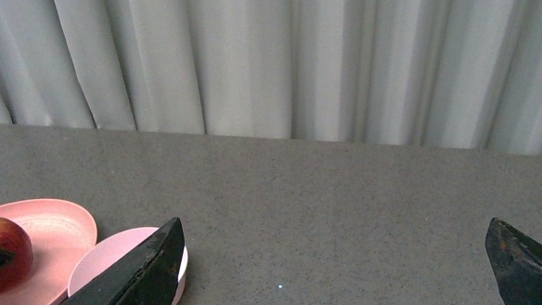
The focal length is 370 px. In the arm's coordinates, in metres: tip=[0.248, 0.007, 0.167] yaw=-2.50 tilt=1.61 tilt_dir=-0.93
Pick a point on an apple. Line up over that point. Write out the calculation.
Apple: pixel (12, 254)
Spot straight below the gripper: below the picture
Error right in the picture ≈ -0.324 m
Error up in the picture ≈ 0.217 m
Picture right, in the arm's axes = (cos(yaw), sin(yaw)) = (cos(-2.50), sin(-2.50)) = (-0.801, -0.598)
Picture up, in the arm's axes = (-sin(yaw), cos(yaw)) = (0.598, -0.801)
Move = error right × picture right + error up × picture up = -0.324 × (-0.801, -0.598) + 0.217 × (0.598, -0.801) = (0.389, 0.020) m
Goal = tip + move = (0.248, 0.007) + (0.389, 0.020) = (0.637, 0.027) m
Distance to move = √(0.389² + 0.020²) = 0.390 m
Lined up to begin with (within 0.02 m)? 0.390 ≥ 0.02, so no
